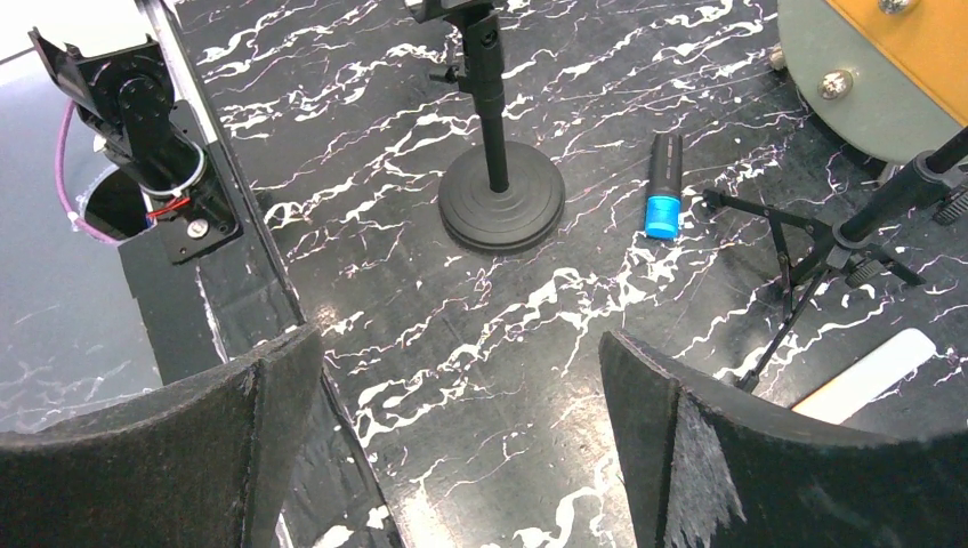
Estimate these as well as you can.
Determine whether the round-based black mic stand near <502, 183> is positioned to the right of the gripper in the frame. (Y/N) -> Y
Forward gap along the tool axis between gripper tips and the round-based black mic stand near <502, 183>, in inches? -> 9.6 inches
